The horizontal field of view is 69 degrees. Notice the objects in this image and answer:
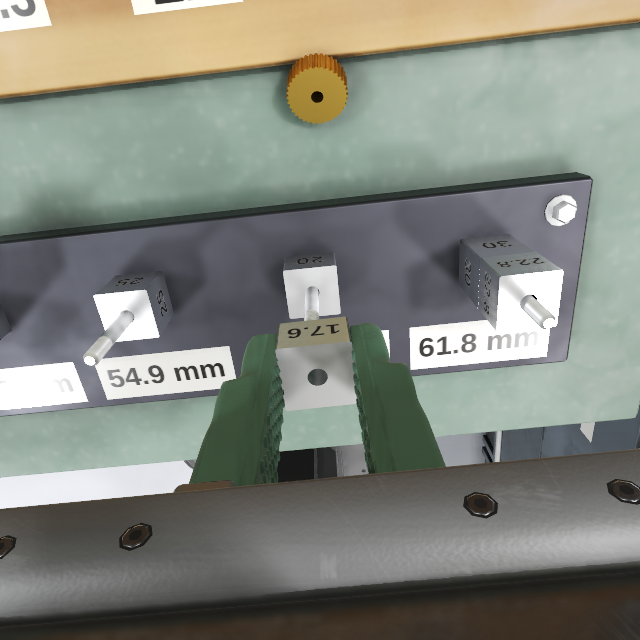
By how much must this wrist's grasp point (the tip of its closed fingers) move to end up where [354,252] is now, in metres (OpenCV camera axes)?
(0.018, -0.045, 0.063)

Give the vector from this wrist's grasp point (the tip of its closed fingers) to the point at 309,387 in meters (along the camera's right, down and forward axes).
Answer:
(-0.002, 0.010, -0.011)

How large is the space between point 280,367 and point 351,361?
0.023 m

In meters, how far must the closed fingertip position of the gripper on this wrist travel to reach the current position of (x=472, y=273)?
0.090

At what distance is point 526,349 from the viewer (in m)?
0.251

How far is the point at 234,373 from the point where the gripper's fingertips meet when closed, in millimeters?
104

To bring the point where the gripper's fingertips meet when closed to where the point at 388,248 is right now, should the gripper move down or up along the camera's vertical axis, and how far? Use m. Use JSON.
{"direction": "up", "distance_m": 0.047}

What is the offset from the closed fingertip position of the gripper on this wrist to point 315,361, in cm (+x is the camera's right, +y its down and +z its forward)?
(0.0, 0.1, -1.5)

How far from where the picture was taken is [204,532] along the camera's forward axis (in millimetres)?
68

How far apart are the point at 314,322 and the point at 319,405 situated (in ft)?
0.092

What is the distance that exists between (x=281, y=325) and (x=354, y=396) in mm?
35

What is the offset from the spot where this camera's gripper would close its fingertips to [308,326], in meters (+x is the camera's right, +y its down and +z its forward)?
(-0.003, -0.010, -0.006)

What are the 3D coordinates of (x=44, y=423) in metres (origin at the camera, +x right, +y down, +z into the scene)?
(-0.170, 0.064, 0.288)

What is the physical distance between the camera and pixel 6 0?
18.4cm

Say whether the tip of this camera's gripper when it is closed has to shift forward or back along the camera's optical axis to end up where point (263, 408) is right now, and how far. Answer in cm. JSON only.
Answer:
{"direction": "back", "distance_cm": 4.5}

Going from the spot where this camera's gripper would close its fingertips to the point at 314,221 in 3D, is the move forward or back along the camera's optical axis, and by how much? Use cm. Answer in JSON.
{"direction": "forward", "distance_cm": 5.6}

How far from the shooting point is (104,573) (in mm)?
63

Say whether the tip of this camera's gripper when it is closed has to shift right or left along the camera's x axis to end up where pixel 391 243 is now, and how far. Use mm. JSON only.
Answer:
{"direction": "right", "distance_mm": 36}

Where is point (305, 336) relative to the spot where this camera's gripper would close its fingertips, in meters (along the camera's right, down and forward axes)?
(-0.004, -0.007, -0.012)

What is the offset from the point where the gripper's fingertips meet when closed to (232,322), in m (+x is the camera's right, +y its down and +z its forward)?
(-0.044, -0.011, 0.079)
